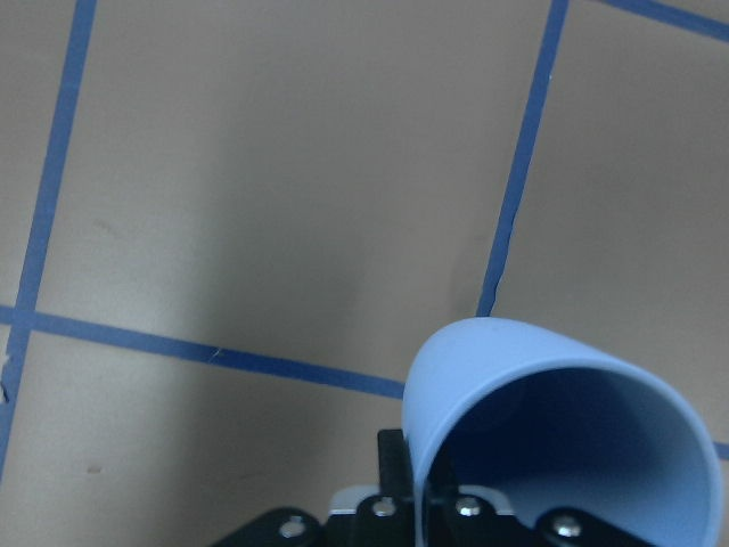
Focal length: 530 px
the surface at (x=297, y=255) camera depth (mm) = 292
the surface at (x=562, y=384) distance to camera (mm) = 203
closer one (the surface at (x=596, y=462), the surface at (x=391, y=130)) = surface at (x=596, y=462)
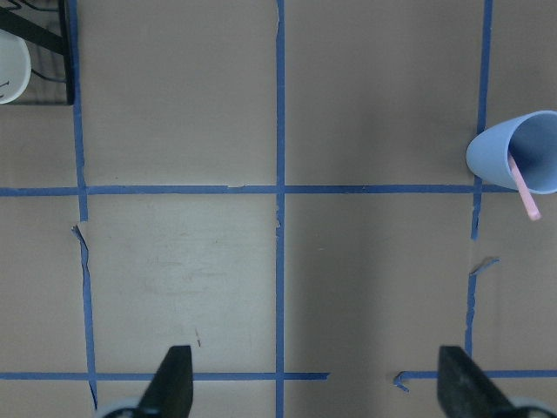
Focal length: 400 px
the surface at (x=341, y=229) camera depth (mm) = 494
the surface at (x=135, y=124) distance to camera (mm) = 478
